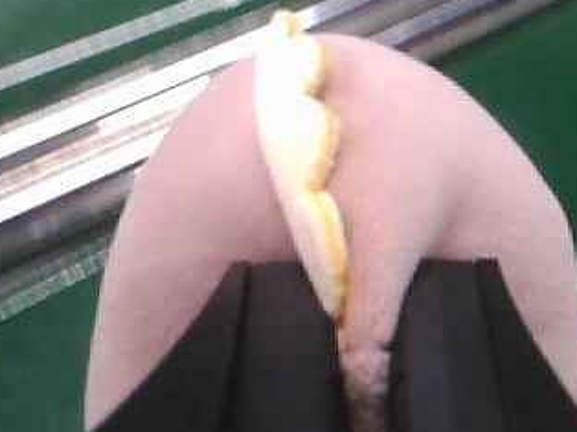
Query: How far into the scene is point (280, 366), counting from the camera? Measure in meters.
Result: About 0.094 meters.
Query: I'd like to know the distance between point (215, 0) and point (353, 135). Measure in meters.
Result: About 0.417 meters.
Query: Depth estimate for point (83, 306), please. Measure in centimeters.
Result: About 38.6 centimeters.
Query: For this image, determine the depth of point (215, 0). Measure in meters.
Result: About 0.511 meters.
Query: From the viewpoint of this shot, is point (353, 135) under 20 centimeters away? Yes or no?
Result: Yes.
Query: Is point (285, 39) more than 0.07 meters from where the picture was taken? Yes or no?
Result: Yes.
